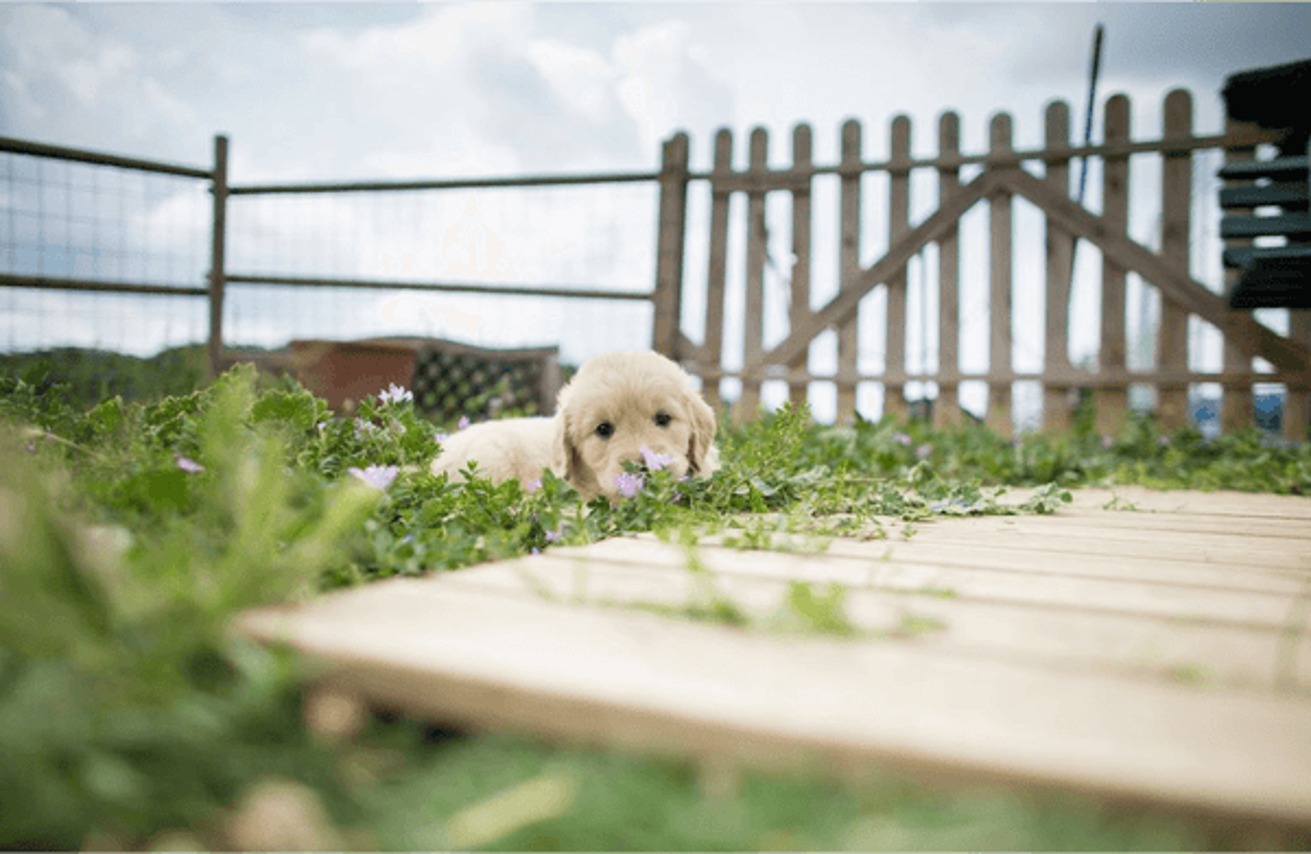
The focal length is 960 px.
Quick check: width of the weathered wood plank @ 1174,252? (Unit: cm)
Approximately 7.1 centimetres.
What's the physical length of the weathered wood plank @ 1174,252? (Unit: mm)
Approximately 917 millimetres.
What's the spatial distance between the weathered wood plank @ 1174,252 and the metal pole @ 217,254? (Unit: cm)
Approximately 279.1 centimetres.
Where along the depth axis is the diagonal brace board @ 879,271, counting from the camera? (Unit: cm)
Approximately 282.5 centimetres.
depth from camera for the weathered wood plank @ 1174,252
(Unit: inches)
Approximately 102.6 inches.
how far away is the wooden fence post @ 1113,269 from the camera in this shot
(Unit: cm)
Approximately 265.6 centimetres.
